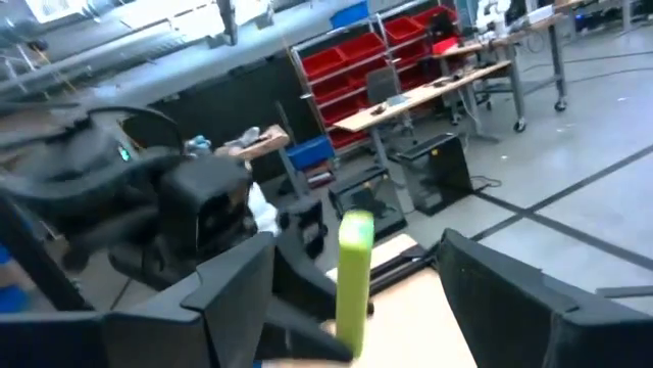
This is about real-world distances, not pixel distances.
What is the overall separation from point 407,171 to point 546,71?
8.812 ft

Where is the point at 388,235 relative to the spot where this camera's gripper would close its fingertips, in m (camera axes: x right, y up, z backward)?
(0.482, -0.391, -2.581)

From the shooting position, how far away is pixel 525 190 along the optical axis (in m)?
2.573

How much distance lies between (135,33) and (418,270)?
4.651 metres

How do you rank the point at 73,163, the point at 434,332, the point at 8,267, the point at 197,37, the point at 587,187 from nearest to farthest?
the point at 73,163 < the point at 434,332 < the point at 587,187 < the point at 8,267 < the point at 197,37

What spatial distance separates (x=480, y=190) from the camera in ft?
9.305

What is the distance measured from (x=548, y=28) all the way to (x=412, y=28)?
1.602 m

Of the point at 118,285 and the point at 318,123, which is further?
the point at 318,123

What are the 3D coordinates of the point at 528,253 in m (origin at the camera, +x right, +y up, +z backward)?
(1.217, -0.411, -1.986)

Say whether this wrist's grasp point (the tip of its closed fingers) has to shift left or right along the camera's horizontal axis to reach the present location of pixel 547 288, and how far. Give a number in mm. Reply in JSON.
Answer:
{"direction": "right", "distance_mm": 35}

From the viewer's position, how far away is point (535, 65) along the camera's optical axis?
162.14 inches

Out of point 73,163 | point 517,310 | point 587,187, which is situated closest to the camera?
point 517,310

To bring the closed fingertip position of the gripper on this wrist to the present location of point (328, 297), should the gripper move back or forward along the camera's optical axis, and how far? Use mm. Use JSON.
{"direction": "forward", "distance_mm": 95}

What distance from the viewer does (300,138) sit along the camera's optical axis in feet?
15.197

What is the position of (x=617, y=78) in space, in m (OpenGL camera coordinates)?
(3.452, 1.273, -3.878)

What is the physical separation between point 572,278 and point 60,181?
84.54 inches

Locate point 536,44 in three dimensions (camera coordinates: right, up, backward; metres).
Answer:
(2.587, 1.746, -4.045)

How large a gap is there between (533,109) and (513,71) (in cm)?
87.5

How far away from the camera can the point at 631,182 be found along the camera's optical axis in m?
2.207

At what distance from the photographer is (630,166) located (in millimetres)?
2368

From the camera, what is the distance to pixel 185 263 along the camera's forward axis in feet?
0.710

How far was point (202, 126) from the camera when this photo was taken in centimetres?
447.0

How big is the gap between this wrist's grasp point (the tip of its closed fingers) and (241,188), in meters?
0.127

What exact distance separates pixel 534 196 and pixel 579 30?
445.7cm

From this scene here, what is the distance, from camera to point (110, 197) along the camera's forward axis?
0.205m

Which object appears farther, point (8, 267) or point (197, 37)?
point (197, 37)

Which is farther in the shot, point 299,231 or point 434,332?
point 434,332
